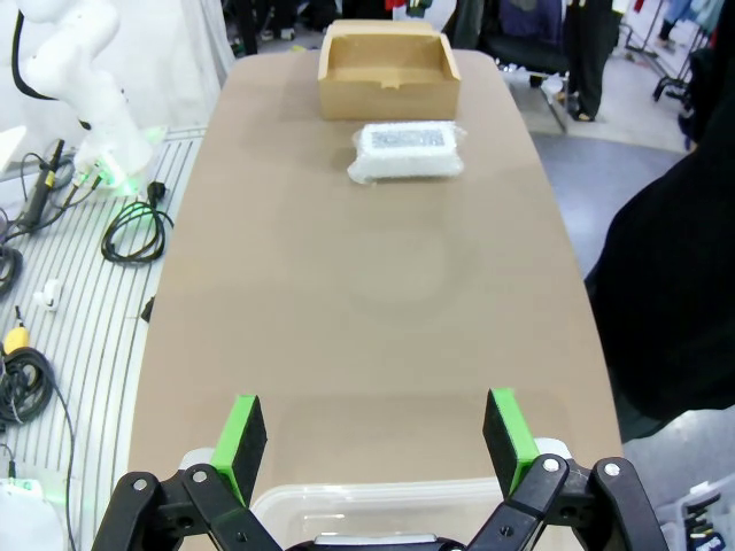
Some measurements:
(1) Give me the depth of the spot at pixel <656, 41>. Round it.
Solution: 3.1 meters
(2) Relative to the camera, is the spot at pixel <326, 222> farther off than the spot at pixel <186, 127>? Yes or no?
Solution: No
(3) Determine whether the spot at pixel <588, 131> is positioned farther from the camera than the spot at pixel <163, 448>. Yes or no?
Solution: Yes
(4) whats closer to the camera the spot at pixel <281, 310> or the spot at pixel <581, 32>
Solution: The spot at pixel <281, 310>
(5) Tell me the distance between the spot at pixel <163, 448> and the spot at pixel <656, 41>. Round it.
Solution: 5.0 meters
